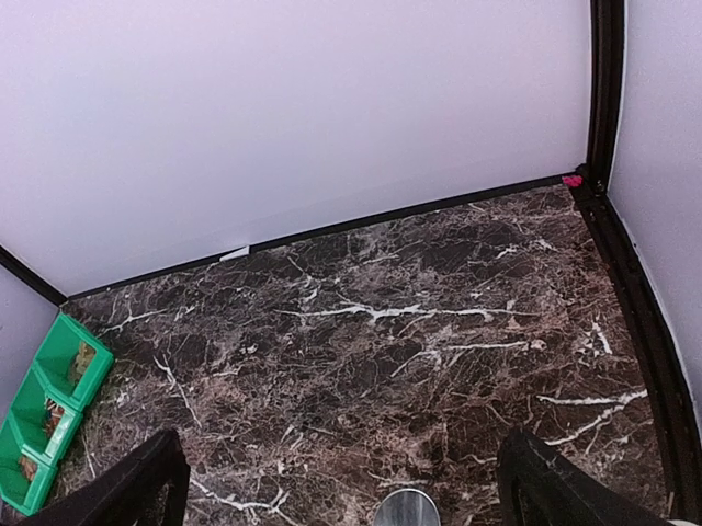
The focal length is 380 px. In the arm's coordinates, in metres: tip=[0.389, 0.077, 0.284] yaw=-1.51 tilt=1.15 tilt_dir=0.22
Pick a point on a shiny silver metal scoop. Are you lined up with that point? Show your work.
Shiny silver metal scoop: pixel (408, 506)
Spot straight below the gripper: (446, 494)
Gap right in the picture ≈ -0.024 m
Gap up in the picture ≈ -0.011 m
Picture right, in the arm's axes = (cos(yaw), sin(yaw)) = (cos(-1.51), sin(-1.51)) = (0.061, -0.998)
Picture up, in the arm's axes = (-sin(yaw), cos(yaw)) = (0.998, 0.061)
Move = gap right × picture right + gap up × picture up = -0.024 × (0.061, -0.998) + (-0.011) × (0.998, 0.061) = (-0.012, 0.023) m
Goal = tip + move = (0.389, 0.077) + (-0.012, 0.023) = (0.377, 0.100) m
Distance to move = √((-0.012)² + 0.023²) = 0.026 m
Lined up (within 0.02 m)? 0.026 ≥ 0.02, so no
